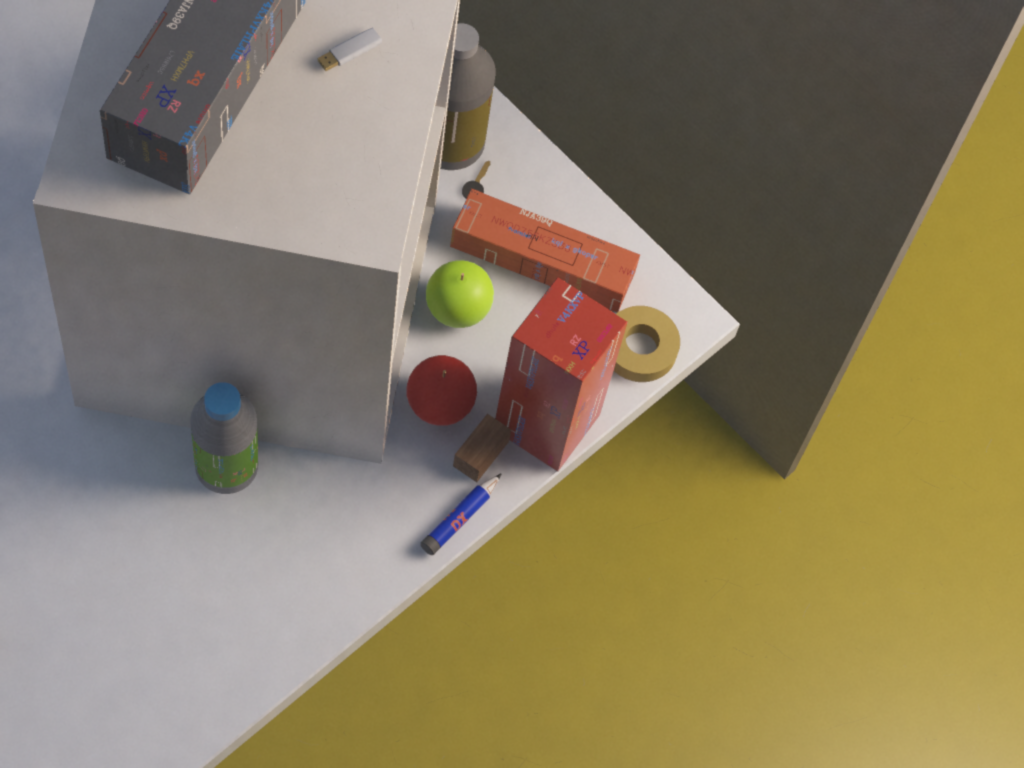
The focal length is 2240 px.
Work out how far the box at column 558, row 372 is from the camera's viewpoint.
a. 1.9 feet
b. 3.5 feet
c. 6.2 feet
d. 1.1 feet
c
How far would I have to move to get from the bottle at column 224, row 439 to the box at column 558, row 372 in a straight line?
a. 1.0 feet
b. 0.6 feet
a
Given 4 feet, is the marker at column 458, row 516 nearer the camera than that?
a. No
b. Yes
a
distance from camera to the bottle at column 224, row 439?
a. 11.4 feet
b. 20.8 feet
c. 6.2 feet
c
